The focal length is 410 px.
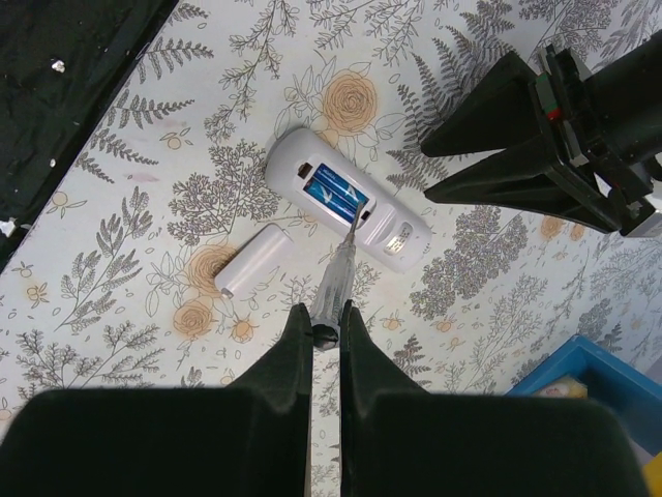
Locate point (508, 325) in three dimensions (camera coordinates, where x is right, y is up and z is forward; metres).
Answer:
(0.184, -0.075, 0.420)

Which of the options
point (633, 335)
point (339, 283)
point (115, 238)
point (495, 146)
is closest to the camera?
point (339, 283)

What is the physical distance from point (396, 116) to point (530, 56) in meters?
0.119

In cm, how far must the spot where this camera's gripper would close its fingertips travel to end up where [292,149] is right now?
13.7

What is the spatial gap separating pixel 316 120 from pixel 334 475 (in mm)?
352

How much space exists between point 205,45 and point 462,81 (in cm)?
18.0

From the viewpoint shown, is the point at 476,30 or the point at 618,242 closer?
the point at 476,30

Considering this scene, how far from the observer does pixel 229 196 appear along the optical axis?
10.58 inches

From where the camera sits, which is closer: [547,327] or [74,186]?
[74,186]

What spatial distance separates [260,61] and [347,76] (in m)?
0.057

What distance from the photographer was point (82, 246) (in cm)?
24.9

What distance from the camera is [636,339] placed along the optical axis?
0.522m

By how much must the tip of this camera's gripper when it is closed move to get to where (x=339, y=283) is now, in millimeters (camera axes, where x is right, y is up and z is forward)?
(4, 8, -2)

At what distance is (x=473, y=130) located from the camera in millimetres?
268

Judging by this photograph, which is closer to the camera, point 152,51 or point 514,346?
point 152,51

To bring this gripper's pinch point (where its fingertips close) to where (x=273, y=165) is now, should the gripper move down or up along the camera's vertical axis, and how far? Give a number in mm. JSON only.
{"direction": "up", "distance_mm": 75}

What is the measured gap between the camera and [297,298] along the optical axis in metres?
0.319

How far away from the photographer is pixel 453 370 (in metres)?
0.418

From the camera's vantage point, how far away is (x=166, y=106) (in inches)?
9.27

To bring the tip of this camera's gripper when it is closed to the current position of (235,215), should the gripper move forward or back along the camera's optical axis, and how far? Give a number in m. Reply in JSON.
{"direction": "forward", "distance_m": 0.126}

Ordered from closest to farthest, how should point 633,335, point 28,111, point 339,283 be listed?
point 339,283 → point 28,111 → point 633,335

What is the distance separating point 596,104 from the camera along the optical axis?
214 millimetres

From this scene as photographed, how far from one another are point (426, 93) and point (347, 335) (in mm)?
238

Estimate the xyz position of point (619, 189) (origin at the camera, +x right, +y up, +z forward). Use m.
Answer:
(0.167, 0.037, 0.234)

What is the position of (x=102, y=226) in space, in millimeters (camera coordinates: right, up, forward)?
(-141, 17, 249)

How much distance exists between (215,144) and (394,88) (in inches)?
5.01

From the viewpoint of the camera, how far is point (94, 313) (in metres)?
0.268
